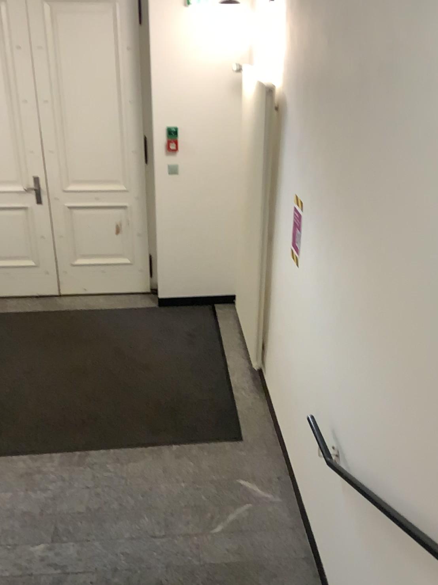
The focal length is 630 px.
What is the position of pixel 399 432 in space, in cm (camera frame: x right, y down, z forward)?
(61, 47, 211)

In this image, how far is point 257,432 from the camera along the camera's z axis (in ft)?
13.9

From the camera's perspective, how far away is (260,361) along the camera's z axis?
15.9 feet

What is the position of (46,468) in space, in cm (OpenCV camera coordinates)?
(-107, 109, 392)

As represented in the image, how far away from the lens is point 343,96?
2.68 m

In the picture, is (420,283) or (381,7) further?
(381,7)

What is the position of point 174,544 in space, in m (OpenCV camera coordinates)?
(-0.24, 1.36, 3.37)

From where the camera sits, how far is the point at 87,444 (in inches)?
162

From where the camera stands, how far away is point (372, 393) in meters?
2.39

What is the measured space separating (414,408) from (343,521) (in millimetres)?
1129

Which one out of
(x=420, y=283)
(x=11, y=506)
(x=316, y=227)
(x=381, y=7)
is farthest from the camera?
(x=11, y=506)

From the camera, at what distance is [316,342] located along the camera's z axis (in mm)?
3253

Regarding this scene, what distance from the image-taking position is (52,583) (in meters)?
3.14

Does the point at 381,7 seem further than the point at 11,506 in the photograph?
No

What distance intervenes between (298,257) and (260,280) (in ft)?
3.29

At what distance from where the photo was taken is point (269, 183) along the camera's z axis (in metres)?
4.20

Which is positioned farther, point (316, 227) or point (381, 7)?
point (316, 227)

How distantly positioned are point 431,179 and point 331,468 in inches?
65.9

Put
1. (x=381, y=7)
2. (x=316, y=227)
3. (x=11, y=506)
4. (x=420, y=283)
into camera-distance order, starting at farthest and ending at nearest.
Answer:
1. (x=11, y=506)
2. (x=316, y=227)
3. (x=381, y=7)
4. (x=420, y=283)

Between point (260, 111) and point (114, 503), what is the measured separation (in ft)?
8.63

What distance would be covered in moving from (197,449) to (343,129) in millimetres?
2305

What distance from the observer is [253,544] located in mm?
3368

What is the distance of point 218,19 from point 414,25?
7.90 feet
